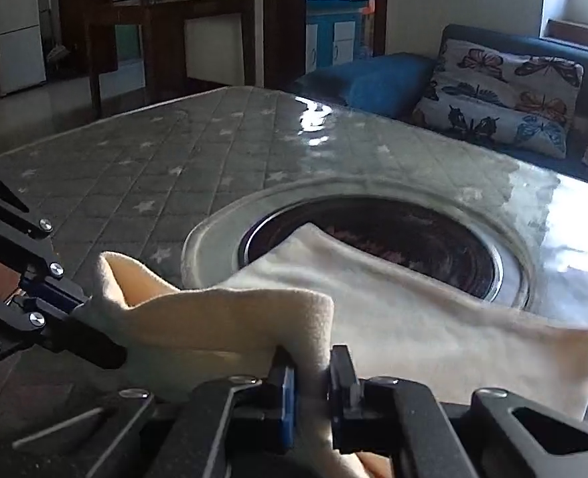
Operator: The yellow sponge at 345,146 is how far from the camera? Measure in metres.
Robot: I can't answer that: there isn't a yellow sponge in the photo.
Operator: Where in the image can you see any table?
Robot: 149,167
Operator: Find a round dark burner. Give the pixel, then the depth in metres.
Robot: 417,234, 0.482 meters
